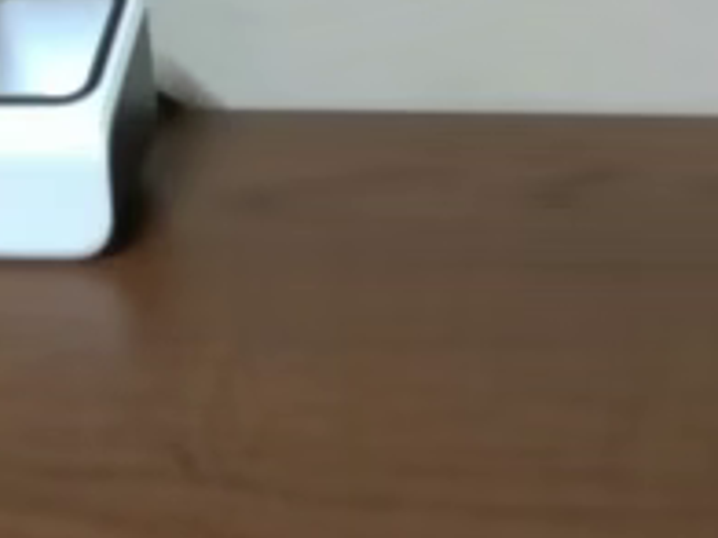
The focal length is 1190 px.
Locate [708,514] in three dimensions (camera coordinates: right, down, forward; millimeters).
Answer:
(102, 72, 355)

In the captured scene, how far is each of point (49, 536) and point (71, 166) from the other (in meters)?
0.17

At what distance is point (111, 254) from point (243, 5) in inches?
6.50

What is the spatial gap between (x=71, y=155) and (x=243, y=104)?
0.18 m

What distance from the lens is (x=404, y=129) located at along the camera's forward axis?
23.41 inches

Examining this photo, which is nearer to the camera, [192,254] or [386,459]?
[386,459]

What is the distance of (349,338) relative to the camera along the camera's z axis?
17.28 inches

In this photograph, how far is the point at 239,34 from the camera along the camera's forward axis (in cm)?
60.4

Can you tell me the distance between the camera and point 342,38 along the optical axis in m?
0.60

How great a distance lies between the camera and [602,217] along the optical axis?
509mm

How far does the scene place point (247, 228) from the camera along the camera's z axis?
20.24 inches

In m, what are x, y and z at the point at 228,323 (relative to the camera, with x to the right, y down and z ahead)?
(-0.050, 0.021, 0.449)

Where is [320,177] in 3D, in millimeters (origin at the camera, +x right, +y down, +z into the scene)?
(-19, -42, 554)

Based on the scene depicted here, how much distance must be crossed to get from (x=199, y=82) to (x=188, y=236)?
139 millimetres

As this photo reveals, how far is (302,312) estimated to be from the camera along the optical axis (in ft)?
1.49

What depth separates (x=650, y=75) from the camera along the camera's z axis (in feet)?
1.93

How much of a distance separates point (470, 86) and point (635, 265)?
164 mm

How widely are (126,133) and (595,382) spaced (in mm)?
223

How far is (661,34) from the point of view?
57.6 centimetres
